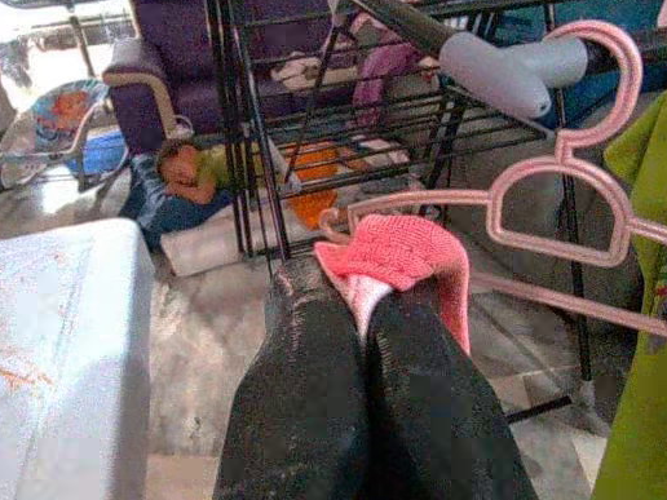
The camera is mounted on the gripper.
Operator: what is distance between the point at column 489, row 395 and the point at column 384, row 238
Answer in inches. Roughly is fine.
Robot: 1 inch
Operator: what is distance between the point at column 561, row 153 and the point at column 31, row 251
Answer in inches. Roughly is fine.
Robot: 15 inches
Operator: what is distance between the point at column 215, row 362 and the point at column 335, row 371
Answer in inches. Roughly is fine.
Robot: 49 inches
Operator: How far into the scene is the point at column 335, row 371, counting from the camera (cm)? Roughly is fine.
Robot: 6 centimeters
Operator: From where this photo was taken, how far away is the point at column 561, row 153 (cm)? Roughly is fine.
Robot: 31 centimeters
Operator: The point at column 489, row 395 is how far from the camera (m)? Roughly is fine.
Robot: 0.07 meters
